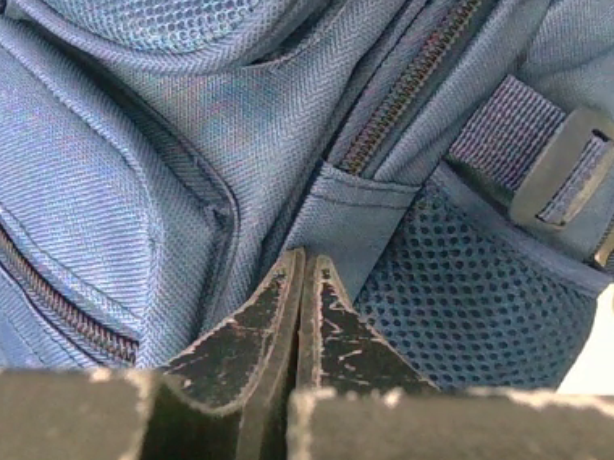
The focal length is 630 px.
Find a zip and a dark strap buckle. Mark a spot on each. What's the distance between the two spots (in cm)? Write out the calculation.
Zip: at (50, 304), depth ~ 15.4 cm
Dark strap buckle: at (553, 170), depth ~ 16.2 cm
Gap across the image ~ 13.0 cm
Depth gap = 16.2 - 15.4 = 0.8 cm
Total distance = sqrt(gap across the image**2 + depth gap**2) = sqrt(13.0**2 + 0.8**2) = 13.0 cm
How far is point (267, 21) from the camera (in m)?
0.12
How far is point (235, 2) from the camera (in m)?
0.12
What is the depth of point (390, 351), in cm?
8.9
